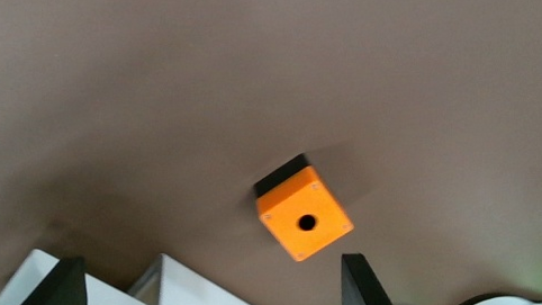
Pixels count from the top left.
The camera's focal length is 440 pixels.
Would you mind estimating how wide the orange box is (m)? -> 0.076
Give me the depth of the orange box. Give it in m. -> 0.456
